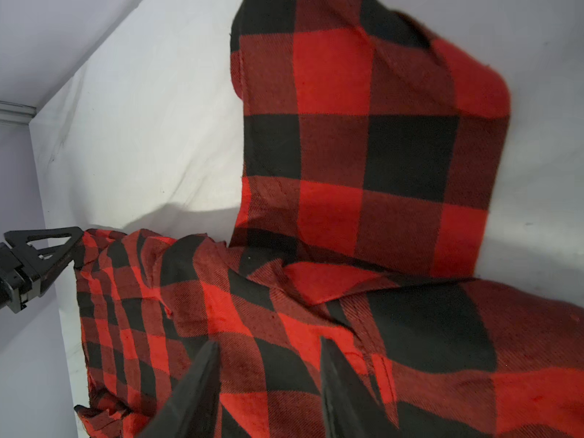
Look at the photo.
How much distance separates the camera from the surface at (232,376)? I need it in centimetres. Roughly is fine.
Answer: 18 cm
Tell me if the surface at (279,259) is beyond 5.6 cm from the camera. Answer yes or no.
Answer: yes
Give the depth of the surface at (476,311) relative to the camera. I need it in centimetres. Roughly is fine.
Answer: 11 cm
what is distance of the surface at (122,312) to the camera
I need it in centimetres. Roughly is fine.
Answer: 29 cm
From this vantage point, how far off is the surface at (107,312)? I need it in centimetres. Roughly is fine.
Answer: 32 cm
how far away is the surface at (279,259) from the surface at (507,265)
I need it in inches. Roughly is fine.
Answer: 4 in
